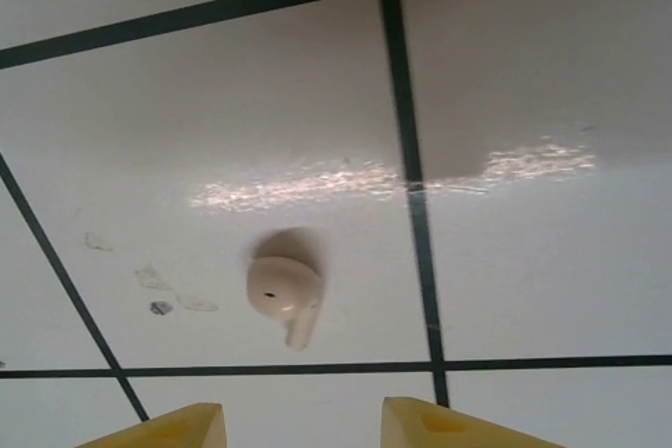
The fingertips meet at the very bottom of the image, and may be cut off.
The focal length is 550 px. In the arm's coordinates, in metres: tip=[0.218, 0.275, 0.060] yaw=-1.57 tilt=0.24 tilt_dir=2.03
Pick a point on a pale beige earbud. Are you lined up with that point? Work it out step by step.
Pale beige earbud: pixel (286, 289)
Where the gripper would land: (341, 261)
Error right in the image ≈ -0.012 m
Error up in the image ≈ -0.004 m
Image right, in the arm's axes = (cos(yaw), sin(yaw)) = (cos(-1.57), sin(-1.57)) = (0.001, -1.000)
Image up, in the arm's axes = (-sin(yaw), cos(yaw)) = (1.000, 0.001)
Move = error right × image right + error up × image up = -0.012 × (0.001, -1.000) + (-0.004) × (1.000, 0.001) = (-0.004, 0.012) m
New position = tip + move = (0.218, 0.275) + (-0.004, 0.012) = (0.214, 0.287) m
Length of the move = √((-0.004)² + 0.012²) = 0.013 m
Lined up (within 0.02 m)? 0.013 < 0.02, so yes
